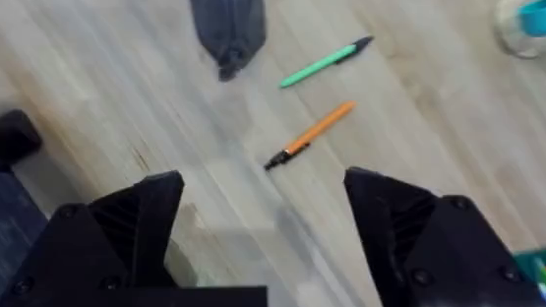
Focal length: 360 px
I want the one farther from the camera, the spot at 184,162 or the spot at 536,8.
the spot at 536,8

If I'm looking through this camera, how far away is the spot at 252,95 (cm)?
44.2 cm

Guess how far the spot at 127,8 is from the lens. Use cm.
41.4 cm

